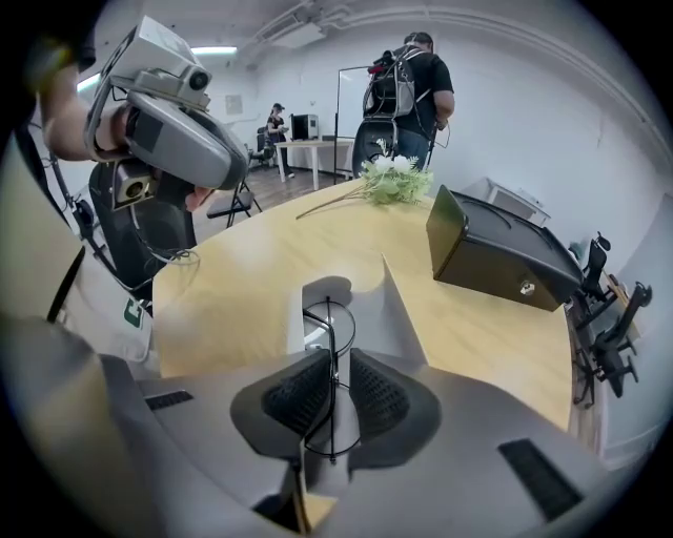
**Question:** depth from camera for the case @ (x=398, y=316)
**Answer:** 6.0 inches, roughly.

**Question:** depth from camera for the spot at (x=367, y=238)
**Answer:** 9.7 inches, roughly.

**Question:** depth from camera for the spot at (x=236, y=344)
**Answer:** 5.1 inches, roughly.

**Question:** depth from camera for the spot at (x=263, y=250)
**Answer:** 8.9 inches, roughly.

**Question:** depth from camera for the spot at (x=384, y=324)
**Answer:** 5.8 inches, roughly.

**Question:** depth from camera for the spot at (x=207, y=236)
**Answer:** 59.4 inches, roughly.

